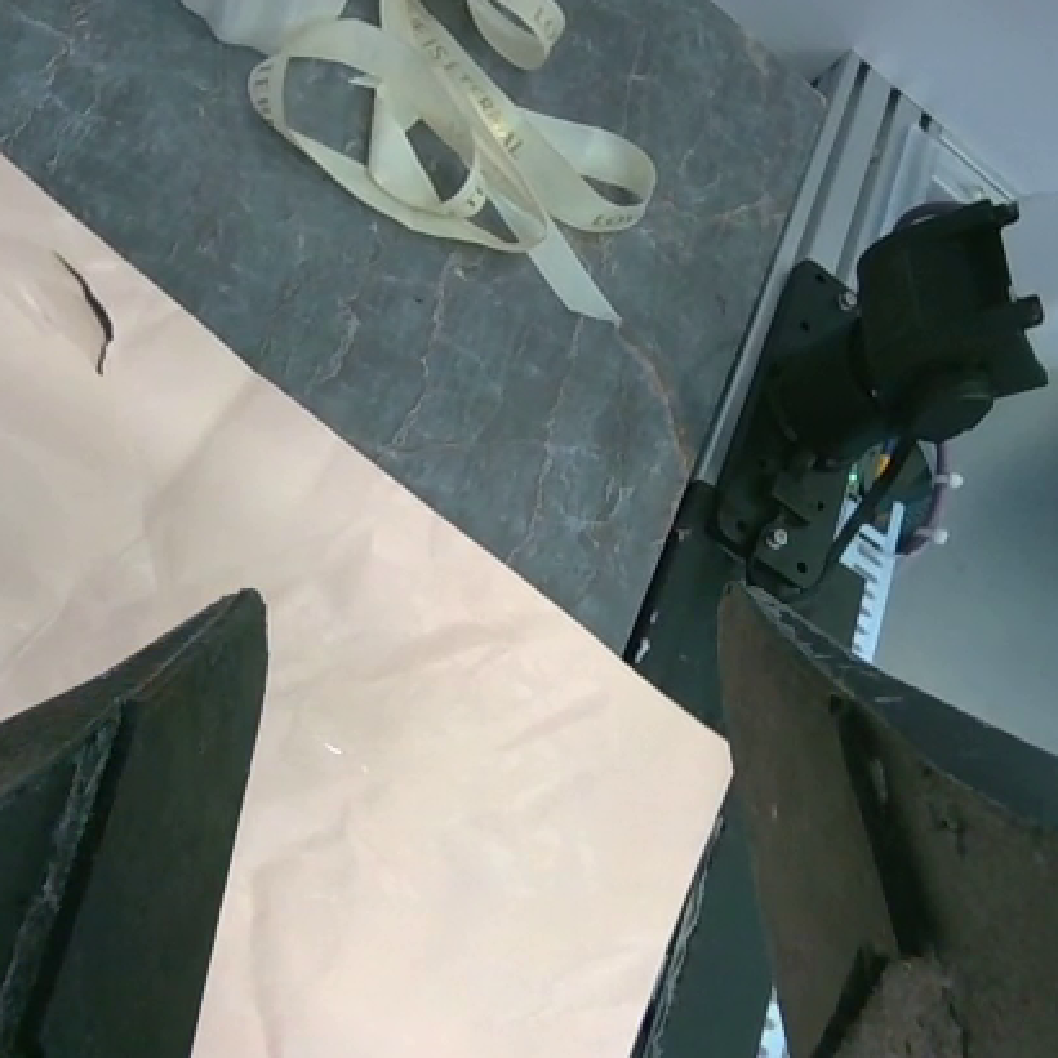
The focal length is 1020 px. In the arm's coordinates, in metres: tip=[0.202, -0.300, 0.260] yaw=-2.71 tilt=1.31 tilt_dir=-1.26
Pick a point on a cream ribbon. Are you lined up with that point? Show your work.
Cream ribbon: at (530, 163)
Spot straight below the gripper: (202, 786)
Gap right in the image: about 0.128 m
Gap up in the image: about 0.313 m
Image right, in the arm's axes = (cos(yaw), sin(yaw)) = (cos(-2.71), sin(-2.71)) = (-0.908, -0.418)
Image up, in the arm's axes = (-sin(yaw), cos(yaw)) = (0.418, -0.908)
Move = gap right * image right + gap up * image up = 0.128 * (-0.908, -0.418) + 0.313 * (0.418, -0.908) = (0.015, -0.338) m
New position = tip + move = (0.202, -0.300) + (0.015, -0.338) = (0.217, -0.638) m
Length of the move = sqrt(0.015^2 + (-0.338)^2) = 0.338 m
Lined up (within 0.02 m)? 0.338 >= 0.02, so no
